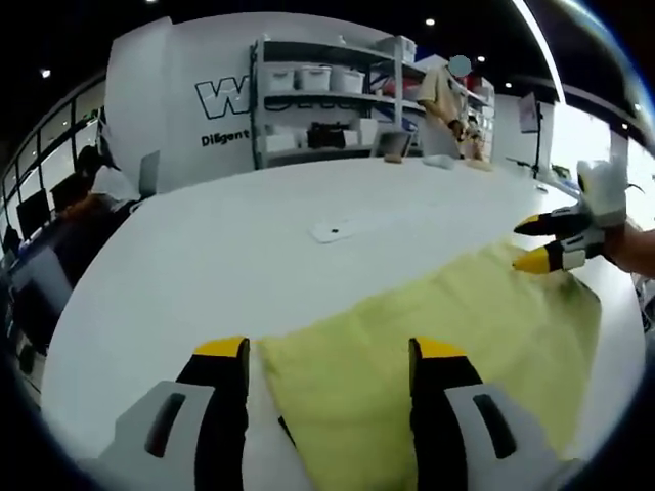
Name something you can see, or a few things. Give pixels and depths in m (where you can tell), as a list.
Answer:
- white table (236, 256): 0.252 m
- standing person (445, 98): 1.085 m
- pale yellow garment (441, 337)

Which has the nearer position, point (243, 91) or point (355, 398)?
point (355, 398)

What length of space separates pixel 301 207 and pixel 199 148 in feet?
7.072

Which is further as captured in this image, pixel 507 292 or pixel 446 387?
pixel 507 292

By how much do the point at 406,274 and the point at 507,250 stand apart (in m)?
0.179

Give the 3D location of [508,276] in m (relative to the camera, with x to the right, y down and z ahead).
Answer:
(0.202, 0.036, 0.188)

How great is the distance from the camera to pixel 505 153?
10.577 ft

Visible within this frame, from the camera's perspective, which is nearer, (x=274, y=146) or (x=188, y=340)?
(x=188, y=340)

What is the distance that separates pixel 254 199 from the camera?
44.1cm

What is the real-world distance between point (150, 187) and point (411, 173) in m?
1.791

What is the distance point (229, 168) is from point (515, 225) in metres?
2.420

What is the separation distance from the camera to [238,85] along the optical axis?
168.0cm

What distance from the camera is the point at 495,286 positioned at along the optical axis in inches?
7.04

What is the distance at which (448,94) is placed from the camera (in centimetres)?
108.1

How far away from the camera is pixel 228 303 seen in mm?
183

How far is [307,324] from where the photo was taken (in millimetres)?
164

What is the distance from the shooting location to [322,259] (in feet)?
0.805

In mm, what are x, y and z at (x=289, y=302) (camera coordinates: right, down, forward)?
(-39, 51, 187)
